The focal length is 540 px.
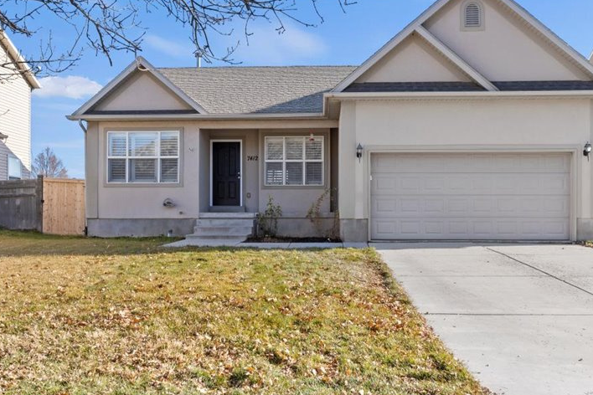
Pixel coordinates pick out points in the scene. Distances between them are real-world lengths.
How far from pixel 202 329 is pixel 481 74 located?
10204 millimetres

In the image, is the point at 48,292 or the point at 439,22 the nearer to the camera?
the point at 48,292

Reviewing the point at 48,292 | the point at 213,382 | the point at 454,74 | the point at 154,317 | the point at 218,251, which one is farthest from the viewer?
the point at 454,74

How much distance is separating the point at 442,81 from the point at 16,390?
11.3 m

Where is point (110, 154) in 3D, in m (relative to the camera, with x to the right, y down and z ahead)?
(-5.26, -1.21, 15.33)

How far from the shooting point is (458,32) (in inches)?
522

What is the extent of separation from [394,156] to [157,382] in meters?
9.74

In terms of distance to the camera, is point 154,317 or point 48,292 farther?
point 48,292

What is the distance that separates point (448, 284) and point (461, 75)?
683cm

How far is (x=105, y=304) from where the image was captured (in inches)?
249

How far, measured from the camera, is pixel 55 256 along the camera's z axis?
10.6 meters

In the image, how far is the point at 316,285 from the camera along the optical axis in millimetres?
7277

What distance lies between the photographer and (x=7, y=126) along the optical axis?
22434mm

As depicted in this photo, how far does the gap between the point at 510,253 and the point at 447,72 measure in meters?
4.76

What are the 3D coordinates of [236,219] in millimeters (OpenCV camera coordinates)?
(-1631, 614, 14709)

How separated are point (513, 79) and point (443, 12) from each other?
2.33 metres

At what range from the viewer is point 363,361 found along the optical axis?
4.53m

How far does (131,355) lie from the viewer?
472 cm

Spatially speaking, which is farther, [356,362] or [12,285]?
[12,285]

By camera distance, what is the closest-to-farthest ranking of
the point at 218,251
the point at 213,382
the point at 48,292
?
1. the point at 213,382
2. the point at 48,292
3. the point at 218,251

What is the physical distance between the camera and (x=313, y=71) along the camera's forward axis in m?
18.1

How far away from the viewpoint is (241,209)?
51.6 feet

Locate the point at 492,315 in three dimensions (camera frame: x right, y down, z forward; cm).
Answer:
(225, 136, 609)
